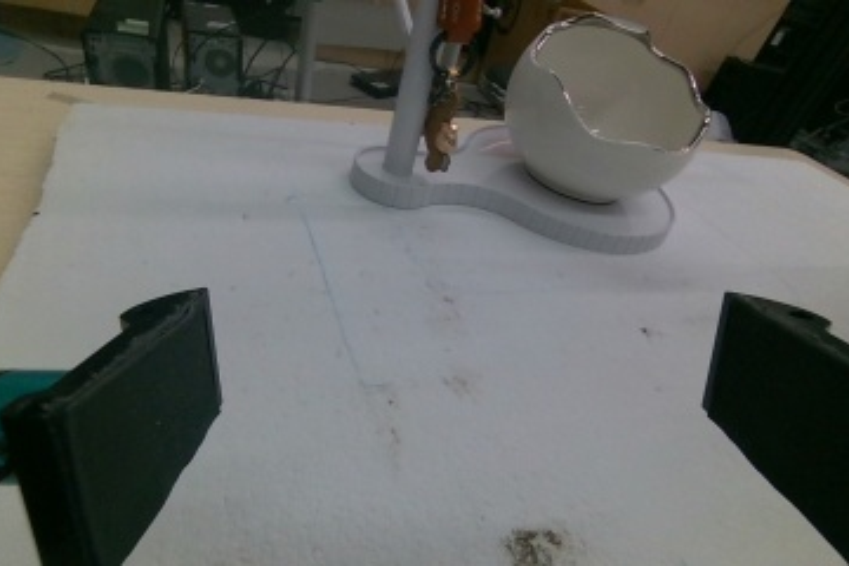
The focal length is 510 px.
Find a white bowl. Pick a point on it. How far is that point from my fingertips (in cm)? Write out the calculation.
Where the fingertips would meet: pixel (454, 316), depth: about 11.4 cm
White bowl: pixel (607, 112), depth: about 40.1 cm
Forward = object depth - fingertip depth = 40.1 - 11.4 = 28.7 cm
Right of the fingertips: about 14.5 cm
Down from the fingertips: about -14.2 cm
Straight-line distance = sqrt(forward^2 + right^2 + down^2) = sqrt(28.7^2 + 14.5^2 + (-14.2)^2) = 35.2 cm
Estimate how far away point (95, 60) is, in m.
1.250
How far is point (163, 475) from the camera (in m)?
0.070
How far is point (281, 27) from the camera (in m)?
2.445
